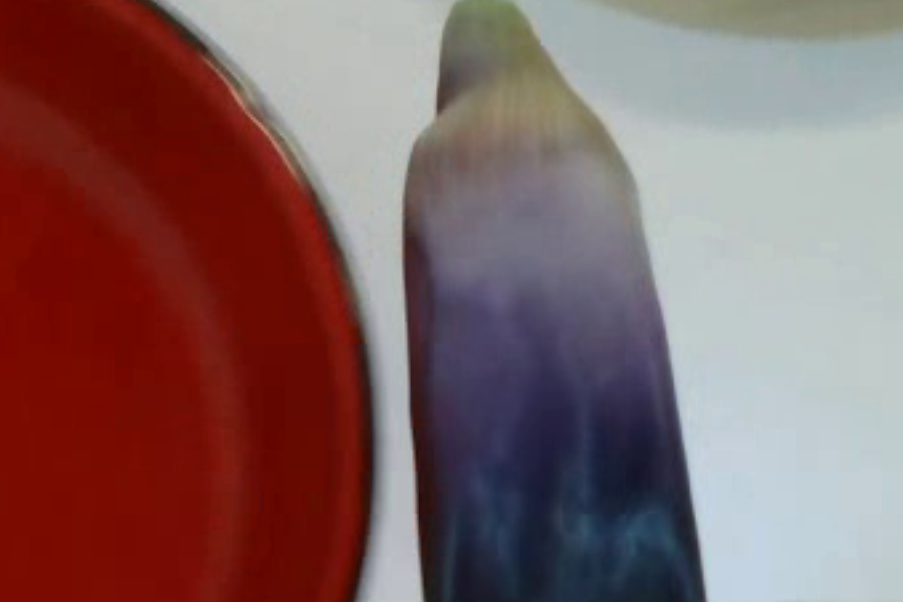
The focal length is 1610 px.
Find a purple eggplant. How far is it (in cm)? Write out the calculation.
Pixel: (552, 560)
Endpoints: (420, 497), (687, 464)
Apparent size = √((687 − 420)² + (497 − 464)²) = 269 px
Physical size ≈ 2.4 cm
Distance from the camera = focal length × physical size / apparent size = 1610 × 2.4 / 269 = 14.4 cm
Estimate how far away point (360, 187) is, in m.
0.36
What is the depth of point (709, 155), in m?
0.36
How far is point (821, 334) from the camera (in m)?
0.35
